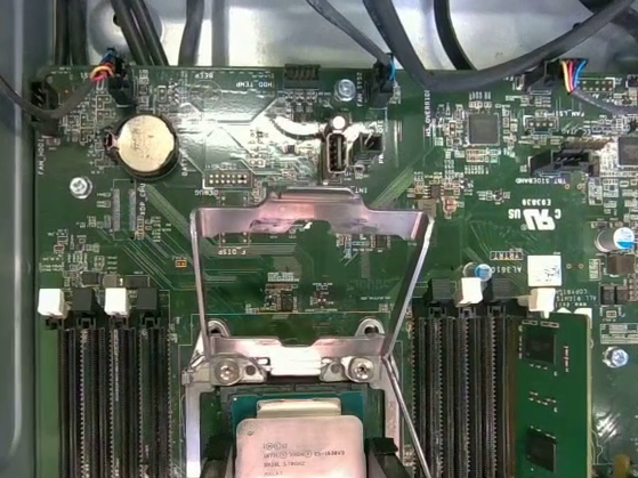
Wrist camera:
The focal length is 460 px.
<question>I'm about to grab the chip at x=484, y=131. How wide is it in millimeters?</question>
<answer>11</answer>
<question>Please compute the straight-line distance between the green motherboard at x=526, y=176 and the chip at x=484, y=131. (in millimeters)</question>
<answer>23</answer>
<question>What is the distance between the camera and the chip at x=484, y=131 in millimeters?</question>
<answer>167</answer>
